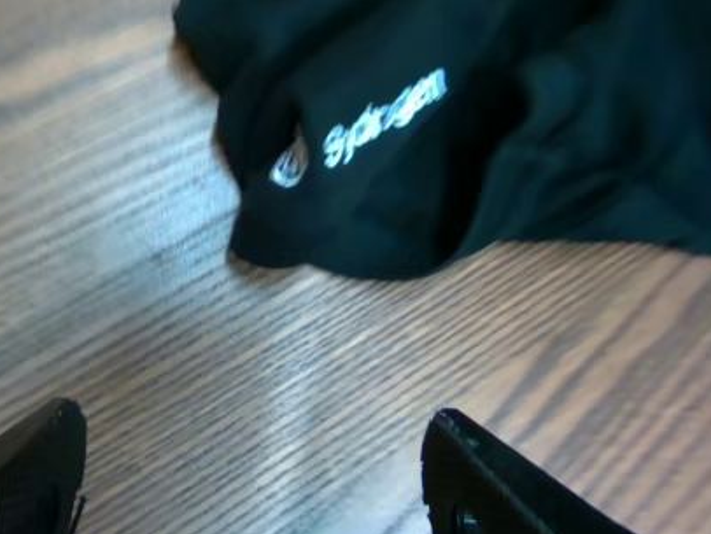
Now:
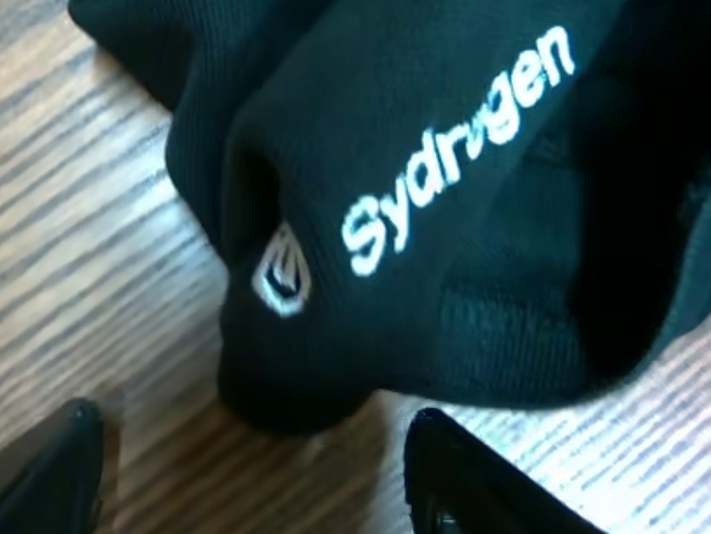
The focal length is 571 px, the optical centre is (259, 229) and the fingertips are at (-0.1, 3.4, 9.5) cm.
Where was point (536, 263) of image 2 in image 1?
[415, 209]
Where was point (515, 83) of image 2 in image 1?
[415, 92]
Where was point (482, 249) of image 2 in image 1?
[386, 196]
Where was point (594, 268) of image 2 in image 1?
[446, 215]
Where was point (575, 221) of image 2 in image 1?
[439, 188]
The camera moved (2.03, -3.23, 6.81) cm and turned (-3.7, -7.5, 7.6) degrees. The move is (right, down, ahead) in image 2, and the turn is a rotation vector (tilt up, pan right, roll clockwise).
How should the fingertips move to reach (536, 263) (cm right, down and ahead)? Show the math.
In image 1: (415, 209)
Lens distortion: small
With the camera's turn undone = (415, 209) rotated by (3.7, 7.5, -7.6) degrees = (493, 144)
Disparity in y = 144 - 263 = -119 px
Pixels from centre = 144 - 229 = -85 px
Depth = (focal length * move down - pixels from centre * move ahead) / disparity = (571 * (-3.23) - (-85) * 6.81) / (-119) = (-1844.33 - (-578.85)) / (-119) = -1265.48 / (-119) = 10.6 cm
Right of the camera = (x - centre x) * depth / focal length = (536 - 259) * 10.6 / 571 = 5.1 cm
Down from the camera = (y - centre y) * depth / focal length = (263 - 229) * 10.6 / 571 = 0.6 cm
Offset = (right, down, depth) - fingertips = (5.1, 0.6, 10.6) - (-0.1, 3.4, 9.5) = (5.2, -2.8, 1.1) cm
If I closed now, would that point be between the fingertips? no
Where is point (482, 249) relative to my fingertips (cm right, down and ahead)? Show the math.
In image 1: (386, 196)
Lens distortion: small
With the camera's turn undone = (386, 196) rotated by (3.7, 7.5, -7.6) degrees = (460, 134)
Disparity in y = 134 - 249 = -115 px
Pixels from centre = 134 - 229 = -95 px
Depth = (focal length * move down - pixels from centre * move ahead) / disparity = (571 * (-3.23) - (-95) * 6.81) / (-115) = (-1844.33 - (-646.95)) / (-115) = -1197.38 / (-115) = 10.4 cm
Right of the camera = (x - centre x) * depth / focal length = (482 - 259) * 10.4 / 571 = 4.1 cm
Down from the camera = (y - centre y) * depth / focal length = (249 - 229) * 10.4 / 571 = 0.4 cm
Offset = (right, down, depth) - fingertips = (4.1, 0.4, 10.4) - (-0.1, 3.4, 9.5) = (4.2, -3.0, 0.9) cm
If I closed now, would that point be between the fingertips? no
